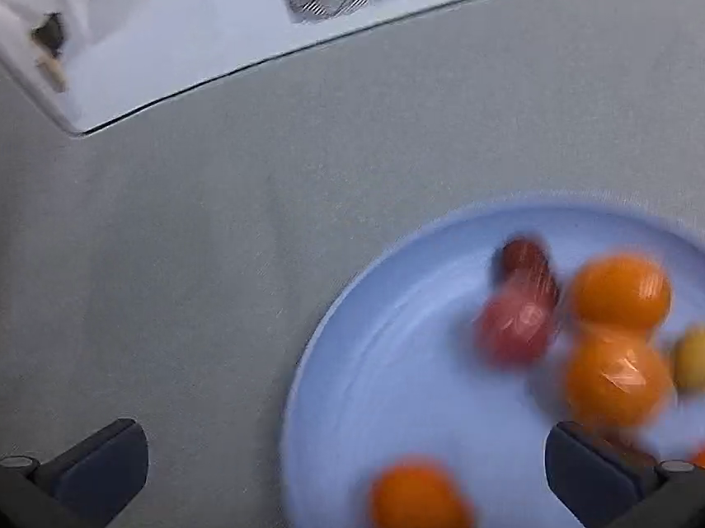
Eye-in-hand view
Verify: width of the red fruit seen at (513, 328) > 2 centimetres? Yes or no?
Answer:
Yes.
